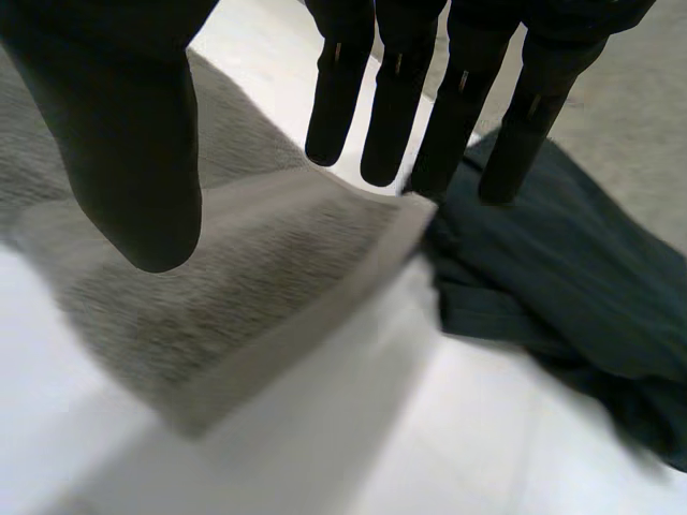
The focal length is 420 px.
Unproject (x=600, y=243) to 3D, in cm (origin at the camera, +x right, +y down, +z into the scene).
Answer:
(16.0, -0.7, 25.8)

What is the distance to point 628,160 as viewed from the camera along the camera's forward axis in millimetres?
563

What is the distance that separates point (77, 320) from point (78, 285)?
16mm

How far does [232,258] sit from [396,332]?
0.309 ft

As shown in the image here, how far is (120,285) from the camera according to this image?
0.17 meters

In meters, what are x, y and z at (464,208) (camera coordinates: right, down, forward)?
(0.075, -0.027, 0.256)

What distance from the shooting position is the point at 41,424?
0.13m

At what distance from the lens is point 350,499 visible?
0.504 ft

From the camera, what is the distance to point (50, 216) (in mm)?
176

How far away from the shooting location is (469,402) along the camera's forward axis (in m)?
0.21

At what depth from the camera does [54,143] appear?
20.6 centimetres

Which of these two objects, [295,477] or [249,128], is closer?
[295,477]

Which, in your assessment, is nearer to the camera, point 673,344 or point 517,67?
point 673,344

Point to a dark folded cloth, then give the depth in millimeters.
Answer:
[558, 268], 237 millimeters

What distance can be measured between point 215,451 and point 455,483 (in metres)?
0.10

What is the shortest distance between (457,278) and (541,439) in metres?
0.10

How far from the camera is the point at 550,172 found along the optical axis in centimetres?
31.0
